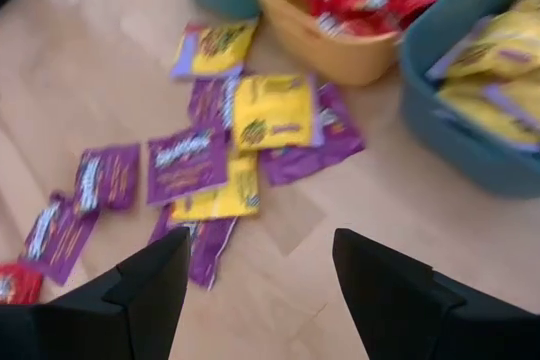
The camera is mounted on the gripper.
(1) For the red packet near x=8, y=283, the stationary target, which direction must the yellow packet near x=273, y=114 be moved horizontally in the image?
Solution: left
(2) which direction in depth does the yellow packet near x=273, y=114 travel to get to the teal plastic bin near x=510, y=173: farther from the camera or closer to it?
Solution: closer
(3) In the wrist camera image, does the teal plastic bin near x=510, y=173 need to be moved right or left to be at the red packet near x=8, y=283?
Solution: left
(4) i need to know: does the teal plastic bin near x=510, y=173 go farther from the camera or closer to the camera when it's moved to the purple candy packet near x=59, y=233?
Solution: farther
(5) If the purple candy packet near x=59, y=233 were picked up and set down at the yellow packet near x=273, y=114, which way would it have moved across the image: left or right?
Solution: right
